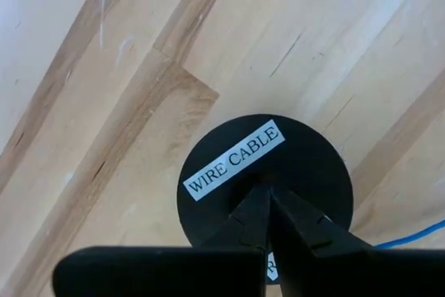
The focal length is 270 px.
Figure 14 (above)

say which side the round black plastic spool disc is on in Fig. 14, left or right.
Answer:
right
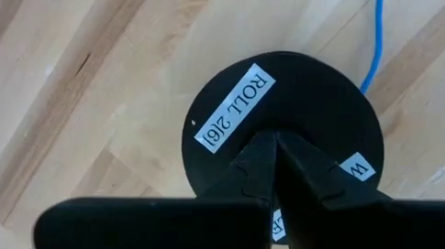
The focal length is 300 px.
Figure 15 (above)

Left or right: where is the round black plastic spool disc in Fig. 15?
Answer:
right
